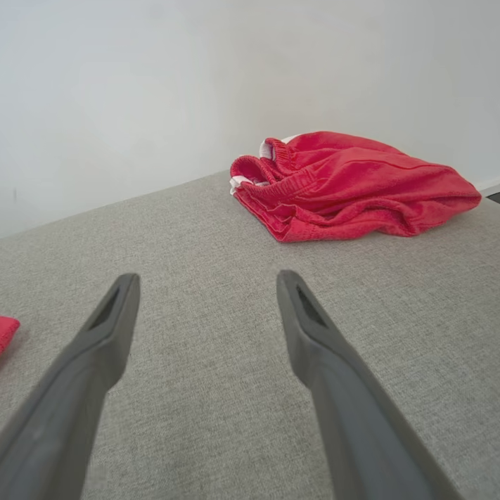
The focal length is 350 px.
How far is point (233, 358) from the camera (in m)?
0.192
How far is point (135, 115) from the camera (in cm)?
51.6
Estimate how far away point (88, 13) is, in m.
0.443
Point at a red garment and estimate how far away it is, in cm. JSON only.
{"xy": [354, 183], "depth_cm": 25.9}
